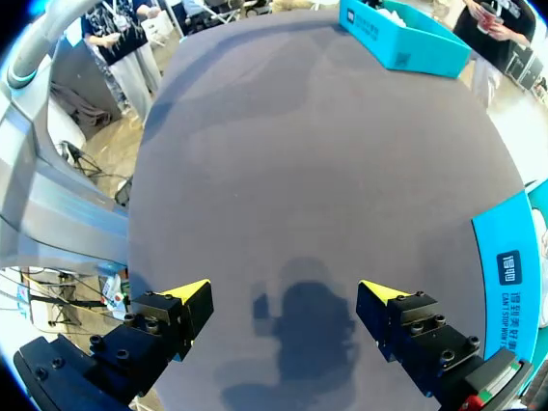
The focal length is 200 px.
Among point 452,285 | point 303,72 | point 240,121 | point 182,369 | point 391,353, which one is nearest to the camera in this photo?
point 391,353

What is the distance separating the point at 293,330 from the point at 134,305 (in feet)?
0.755

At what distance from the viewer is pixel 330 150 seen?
317 millimetres

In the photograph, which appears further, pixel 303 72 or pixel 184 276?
pixel 303 72

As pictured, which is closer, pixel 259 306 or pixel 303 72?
pixel 259 306

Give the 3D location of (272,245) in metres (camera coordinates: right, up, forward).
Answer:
(-0.002, -0.056, 0.281)

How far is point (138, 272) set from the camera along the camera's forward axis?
29.9 cm

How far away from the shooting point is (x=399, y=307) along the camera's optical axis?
65mm

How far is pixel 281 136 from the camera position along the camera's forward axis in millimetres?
340

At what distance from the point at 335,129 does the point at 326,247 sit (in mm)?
204

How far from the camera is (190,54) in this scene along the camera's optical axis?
0.541m

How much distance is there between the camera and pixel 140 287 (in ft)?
0.949

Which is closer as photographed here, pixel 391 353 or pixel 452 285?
pixel 391 353

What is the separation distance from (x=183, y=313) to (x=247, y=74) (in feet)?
1.664

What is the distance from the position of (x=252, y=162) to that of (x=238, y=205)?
0.253 feet

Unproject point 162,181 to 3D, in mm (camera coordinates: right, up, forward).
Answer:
(-218, 47, 352)

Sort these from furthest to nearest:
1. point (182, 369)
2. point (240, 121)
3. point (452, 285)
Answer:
1. point (240, 121)
2. point (182, 369)
3. point (452, 285)

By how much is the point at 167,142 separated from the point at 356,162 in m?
0.382

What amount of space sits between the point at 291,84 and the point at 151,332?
46.2 centimetres

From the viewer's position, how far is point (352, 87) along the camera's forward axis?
1.188 ft

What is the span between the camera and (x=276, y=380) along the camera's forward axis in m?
0.213

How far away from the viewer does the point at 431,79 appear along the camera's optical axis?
0.353 m

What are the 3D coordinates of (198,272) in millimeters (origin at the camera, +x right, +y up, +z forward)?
(-117, -102, 284)
